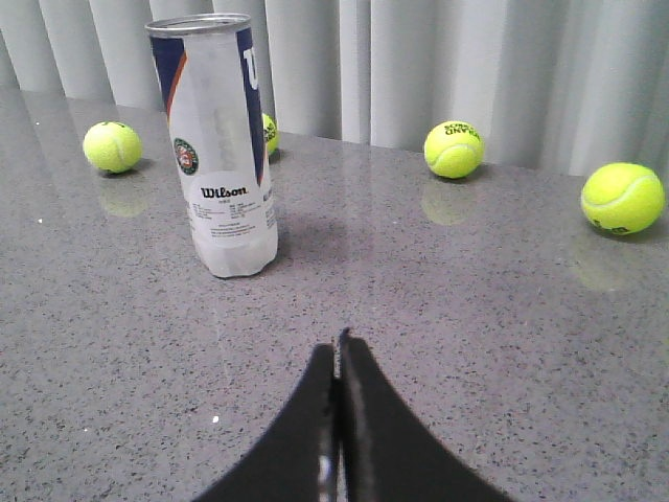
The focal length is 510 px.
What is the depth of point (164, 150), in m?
0.767
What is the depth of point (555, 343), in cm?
37.3
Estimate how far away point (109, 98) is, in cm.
103.0
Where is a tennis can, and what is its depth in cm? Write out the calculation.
Pixel: (217, 146)
Opposite edges: (173, 152), (264, 139)
Size in pixels = √((264 - 173)² + (152 - 139)²) = 92 px
Actual size ≈ 7.0 cm
Distance from the camera = focal length · actual size / size in pixels = 510 · 7.0 / 92 = 38.8 cm
